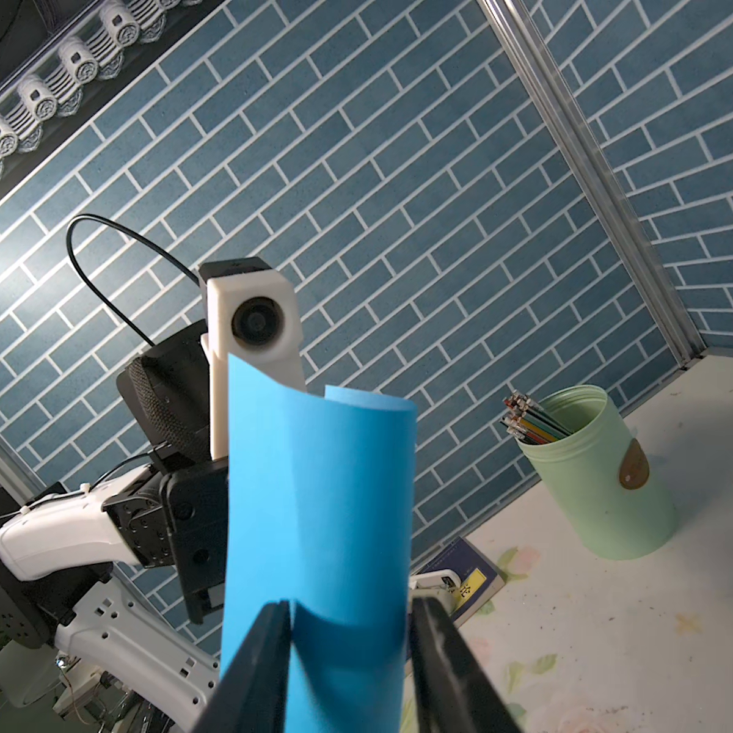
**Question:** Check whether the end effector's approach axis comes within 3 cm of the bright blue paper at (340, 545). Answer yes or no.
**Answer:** yes

